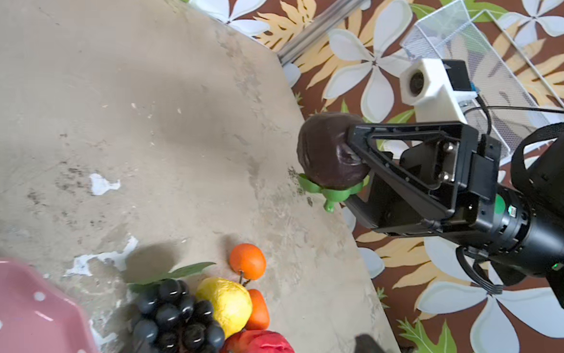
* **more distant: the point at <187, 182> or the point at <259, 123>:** point at <259, 123>
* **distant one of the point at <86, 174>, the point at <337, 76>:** point at <337, 76>
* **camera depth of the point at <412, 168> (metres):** 0.265
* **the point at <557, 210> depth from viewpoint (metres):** 0.260
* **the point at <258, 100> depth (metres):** 0.632
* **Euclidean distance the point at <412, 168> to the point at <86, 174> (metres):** 0.283
